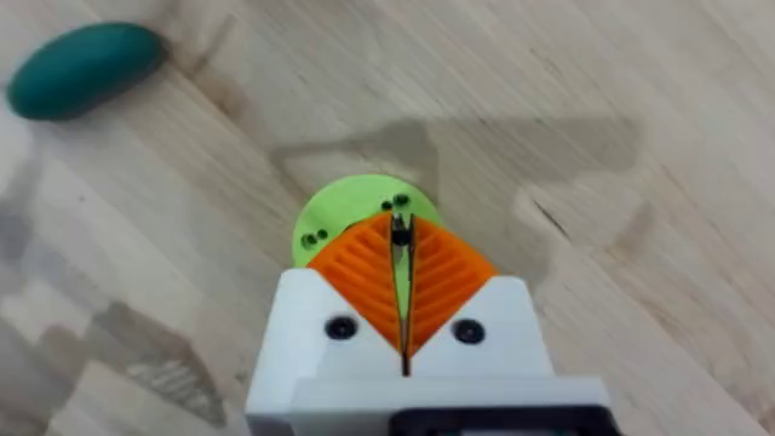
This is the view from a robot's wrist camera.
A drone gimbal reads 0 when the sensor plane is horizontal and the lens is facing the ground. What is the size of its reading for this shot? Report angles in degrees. ~9 deg.
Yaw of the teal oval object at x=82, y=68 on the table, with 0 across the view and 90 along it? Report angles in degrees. ~28 deg.
